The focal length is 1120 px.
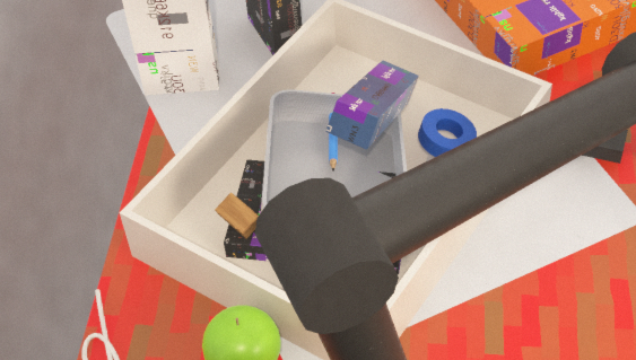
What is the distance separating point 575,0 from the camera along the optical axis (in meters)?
1.364

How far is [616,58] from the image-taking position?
95.3cm

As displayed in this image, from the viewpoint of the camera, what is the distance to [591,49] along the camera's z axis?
1.387m

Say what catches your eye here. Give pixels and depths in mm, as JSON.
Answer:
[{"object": "box", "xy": [372, 104], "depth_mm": 1152}, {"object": "block", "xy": [237, 214], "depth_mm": 1180}]

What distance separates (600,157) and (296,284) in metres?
0.725

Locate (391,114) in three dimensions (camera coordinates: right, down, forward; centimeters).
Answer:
(7.9, -7.1, 120.3)

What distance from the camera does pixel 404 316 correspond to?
1125 millimetres

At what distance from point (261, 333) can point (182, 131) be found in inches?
13.83

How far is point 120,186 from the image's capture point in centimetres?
229.6

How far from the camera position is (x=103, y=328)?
115.9 cm

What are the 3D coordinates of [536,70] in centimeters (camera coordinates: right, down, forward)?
(26.9, -13.5, 136.4)

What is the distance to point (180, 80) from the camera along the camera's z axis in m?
1.365

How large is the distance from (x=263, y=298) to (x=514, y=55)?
0.448m

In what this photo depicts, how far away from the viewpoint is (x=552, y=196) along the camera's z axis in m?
1.244
